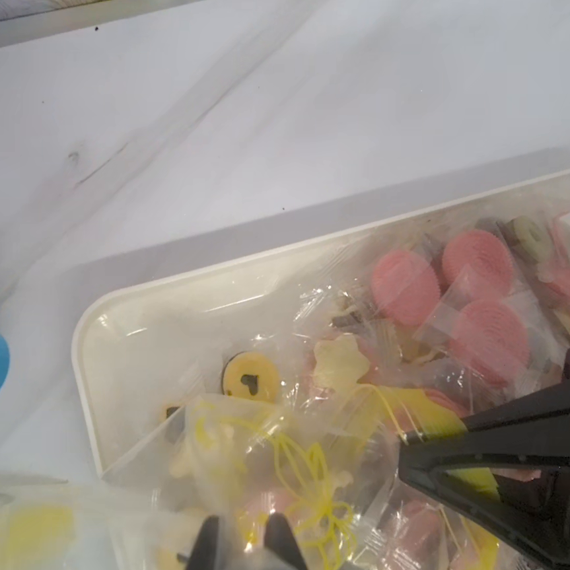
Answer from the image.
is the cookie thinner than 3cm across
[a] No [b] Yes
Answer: [a] No
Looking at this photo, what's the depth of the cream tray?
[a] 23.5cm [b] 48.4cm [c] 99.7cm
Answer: [a] 23.5cm
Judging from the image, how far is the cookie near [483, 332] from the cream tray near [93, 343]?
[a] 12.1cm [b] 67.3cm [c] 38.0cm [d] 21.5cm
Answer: [d] 21.5cm
